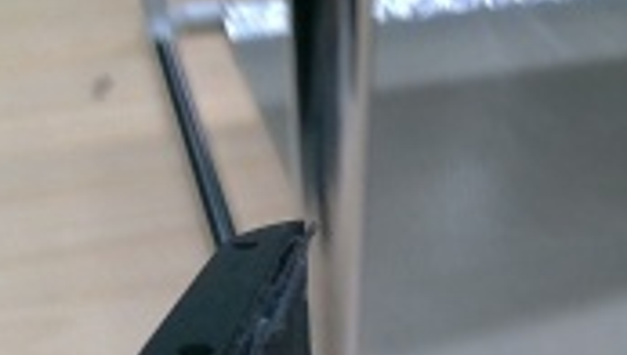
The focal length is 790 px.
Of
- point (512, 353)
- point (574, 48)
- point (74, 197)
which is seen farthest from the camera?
point (574, 48)

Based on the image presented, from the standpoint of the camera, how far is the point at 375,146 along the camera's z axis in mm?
317

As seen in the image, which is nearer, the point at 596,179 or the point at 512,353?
the point at 512,353

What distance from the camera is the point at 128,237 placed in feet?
0.920

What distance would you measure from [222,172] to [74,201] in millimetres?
53

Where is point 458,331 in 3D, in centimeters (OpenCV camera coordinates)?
(4.6, 4.9, 24.3)

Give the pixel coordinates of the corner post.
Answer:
(327, 139)

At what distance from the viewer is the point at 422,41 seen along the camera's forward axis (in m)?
0.380

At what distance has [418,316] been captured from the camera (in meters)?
0.248

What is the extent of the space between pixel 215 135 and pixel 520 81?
0.453 ft

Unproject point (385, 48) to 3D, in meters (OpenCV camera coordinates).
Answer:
(0.035, -0.060, 0.375)

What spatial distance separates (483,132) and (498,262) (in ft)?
0.249

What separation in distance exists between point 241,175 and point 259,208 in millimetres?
19

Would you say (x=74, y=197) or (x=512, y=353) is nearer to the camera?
(x=512, y=353)

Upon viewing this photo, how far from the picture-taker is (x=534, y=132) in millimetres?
324

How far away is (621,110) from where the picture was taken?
33.6 cm

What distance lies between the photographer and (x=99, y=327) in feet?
0.819

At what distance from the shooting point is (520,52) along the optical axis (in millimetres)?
373
